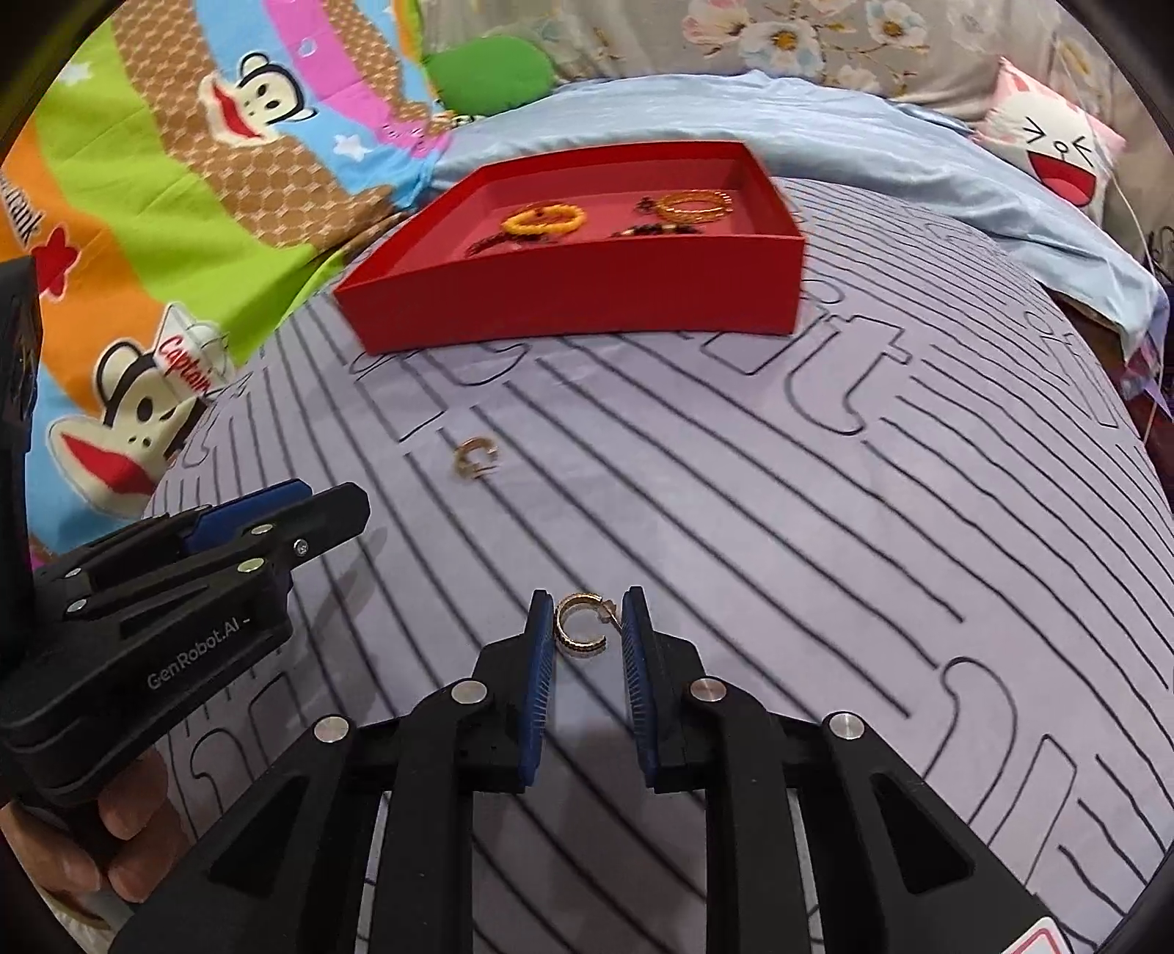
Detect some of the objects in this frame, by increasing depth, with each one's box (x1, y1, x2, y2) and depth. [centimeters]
1. red box: [335, 141, 805, 353], 19.6 cm
2. gold bracelet: [655, 189, 733, 224], 30.3 cm
3. gold bracelet: [501, 203, 587, 236], 32.0 cm

